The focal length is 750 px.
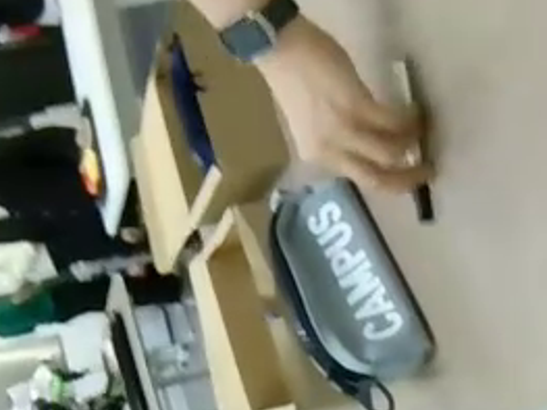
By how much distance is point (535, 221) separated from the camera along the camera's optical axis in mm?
491

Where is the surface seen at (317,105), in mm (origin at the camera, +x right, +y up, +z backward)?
(33, 77, -579)

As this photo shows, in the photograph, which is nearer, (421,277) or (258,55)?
(258,55)

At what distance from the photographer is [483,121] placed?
526 mm

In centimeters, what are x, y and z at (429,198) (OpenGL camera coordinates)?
(12.7, 0.6, -61.3)

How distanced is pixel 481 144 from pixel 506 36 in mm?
86

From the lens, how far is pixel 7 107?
17.084 feet

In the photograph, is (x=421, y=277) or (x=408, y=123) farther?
(x=421, y=277)

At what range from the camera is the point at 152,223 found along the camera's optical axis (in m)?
1.18

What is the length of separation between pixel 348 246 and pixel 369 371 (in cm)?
12.7

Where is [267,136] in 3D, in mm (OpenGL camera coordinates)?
(-8, 80, -878)

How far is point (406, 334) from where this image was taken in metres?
0.64

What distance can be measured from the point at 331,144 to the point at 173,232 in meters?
0.54

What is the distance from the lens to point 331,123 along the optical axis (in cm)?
57.9

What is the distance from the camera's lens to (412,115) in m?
0.58

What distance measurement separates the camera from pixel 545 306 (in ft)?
1.62

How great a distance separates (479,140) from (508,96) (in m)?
0.05

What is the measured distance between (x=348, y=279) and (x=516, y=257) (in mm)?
209

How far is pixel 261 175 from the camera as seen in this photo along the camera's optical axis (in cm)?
88.9

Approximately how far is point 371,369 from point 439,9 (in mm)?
302
